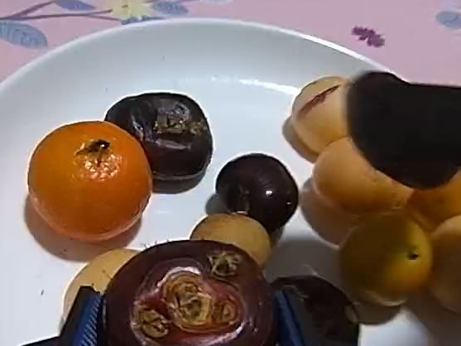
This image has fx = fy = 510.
### Gust hitting the orange fruit at pixel (89,174) on its outward-facing side: would it move left or right in the photo?
right

### After the wrist spins the camera half a turn around its viewing axis, where would the orange fruit at pixel (89,174) be relative to the small brown-green round fruit at pixel (227,223): left or right?
right

